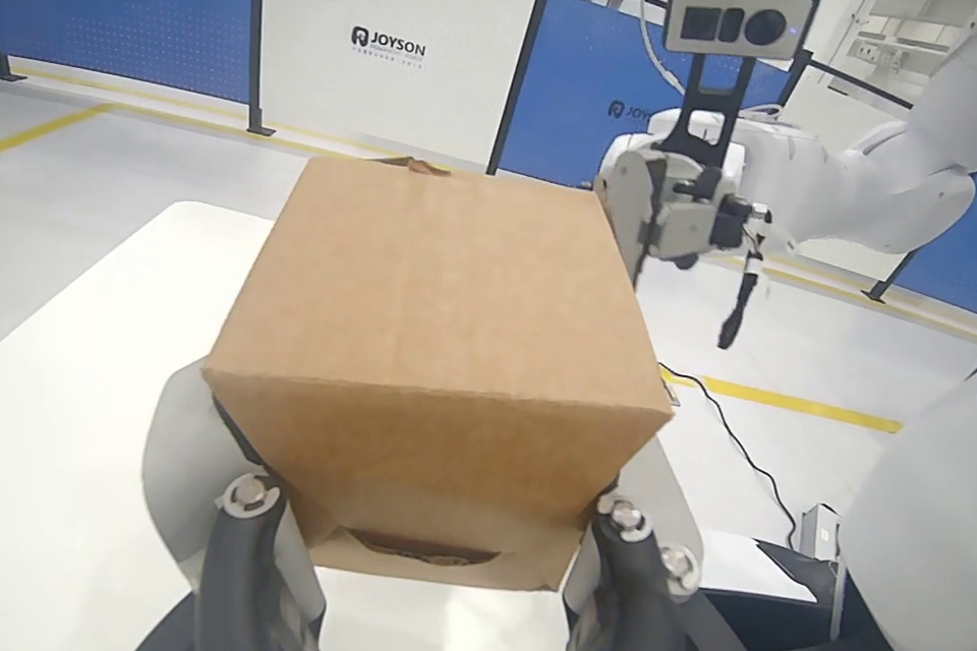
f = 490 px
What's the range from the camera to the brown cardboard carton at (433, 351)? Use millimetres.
about 84 mm

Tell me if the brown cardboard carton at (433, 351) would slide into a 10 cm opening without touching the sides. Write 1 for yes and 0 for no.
1

